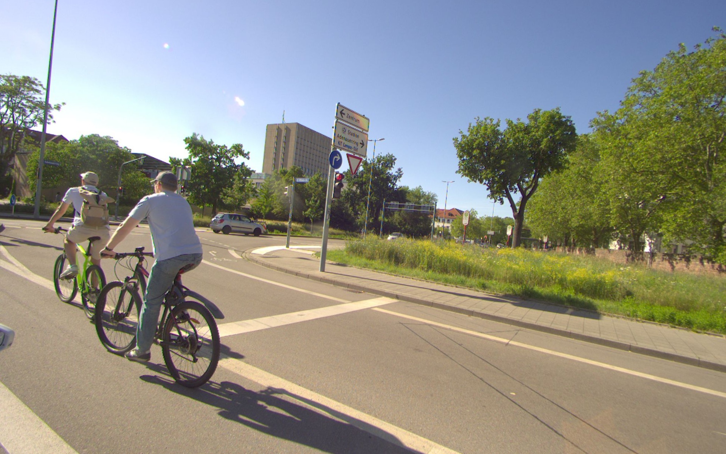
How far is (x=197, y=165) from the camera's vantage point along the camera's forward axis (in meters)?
50.0

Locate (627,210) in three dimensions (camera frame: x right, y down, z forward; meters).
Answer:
(26.22, -2.58, 37.22)

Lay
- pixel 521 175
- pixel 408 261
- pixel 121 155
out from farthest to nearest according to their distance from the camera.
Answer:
pixel 121 155, pixel 521 175, pixel 408 261

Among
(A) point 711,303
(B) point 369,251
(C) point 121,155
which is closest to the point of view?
(A) point 711,303

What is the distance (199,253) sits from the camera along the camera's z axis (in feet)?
11.0

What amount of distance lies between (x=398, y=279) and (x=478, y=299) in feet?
9.80

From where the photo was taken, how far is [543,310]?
31.5 ft

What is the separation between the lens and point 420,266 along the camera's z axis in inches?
563

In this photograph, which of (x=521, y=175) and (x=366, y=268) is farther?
(x=521, y=175)

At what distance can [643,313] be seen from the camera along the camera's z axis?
31.3ft

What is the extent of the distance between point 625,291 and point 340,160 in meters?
9.50

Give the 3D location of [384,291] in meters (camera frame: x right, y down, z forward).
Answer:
(0.53, 1.40, 9.91)

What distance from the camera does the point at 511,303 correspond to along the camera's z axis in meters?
10.2

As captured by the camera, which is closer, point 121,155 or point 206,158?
point 121,155

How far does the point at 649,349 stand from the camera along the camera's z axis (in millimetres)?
6962

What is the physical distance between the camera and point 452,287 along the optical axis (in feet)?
39.0

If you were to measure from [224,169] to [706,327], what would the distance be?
51528mm

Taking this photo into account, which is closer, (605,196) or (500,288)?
(500,288)

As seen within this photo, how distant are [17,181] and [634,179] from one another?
237ft

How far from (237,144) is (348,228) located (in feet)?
100

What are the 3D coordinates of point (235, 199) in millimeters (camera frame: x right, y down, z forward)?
(-15898, -4463, 45914)

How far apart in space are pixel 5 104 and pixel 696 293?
75218 millimetres

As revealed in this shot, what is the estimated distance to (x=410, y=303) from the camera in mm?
9279
